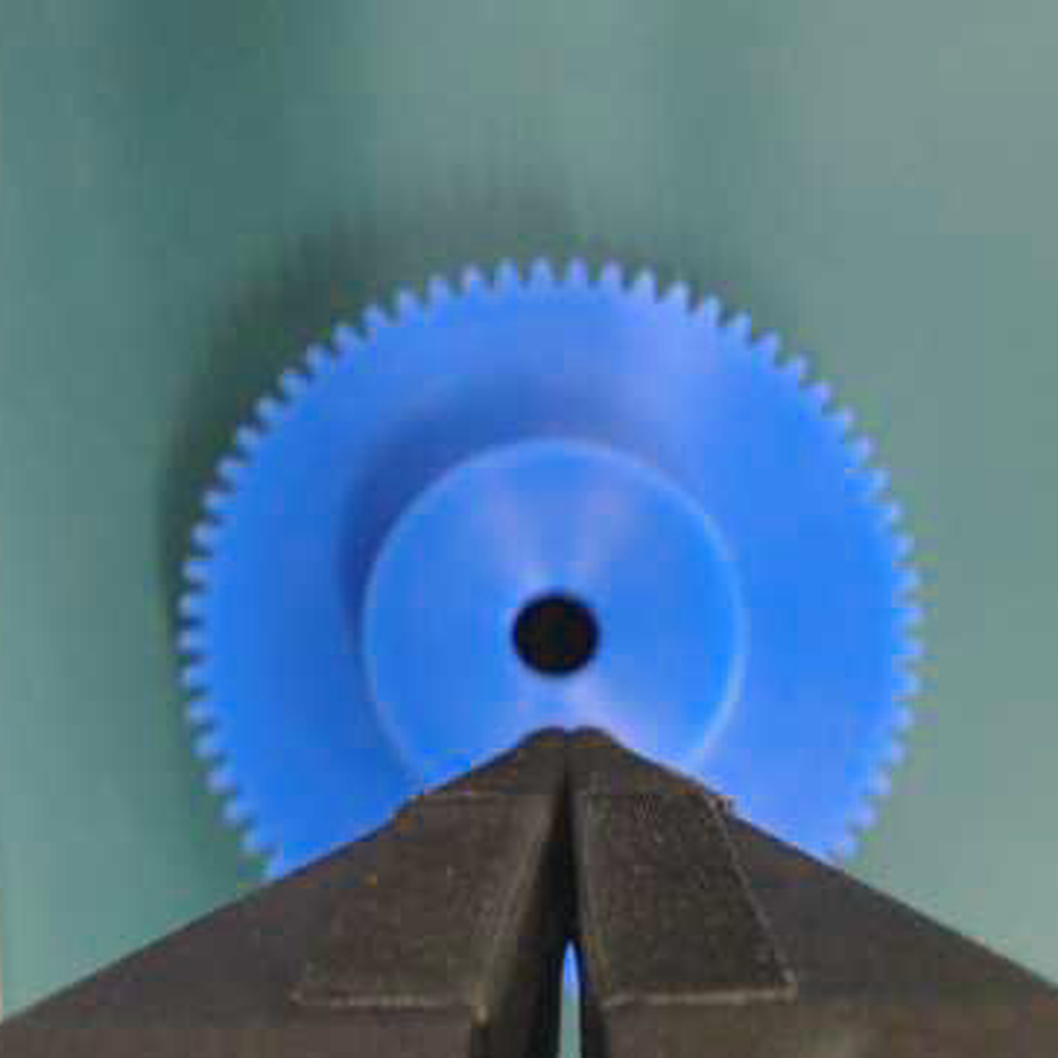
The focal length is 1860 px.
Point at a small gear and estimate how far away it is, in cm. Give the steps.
Position in the image: (545, 498)
Edge pixels: (189, 575), (907, 552)
Size in the image = √((907 - 189)² + (575 - 552)²) = 718 px
Real size ≈ 10.0 cm
Distance = focal length · real size / size in the image = 1860 · 10.0 / 718 = 25.9 cm
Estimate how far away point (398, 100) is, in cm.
27.0
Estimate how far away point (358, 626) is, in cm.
25.6
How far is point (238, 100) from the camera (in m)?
0.269
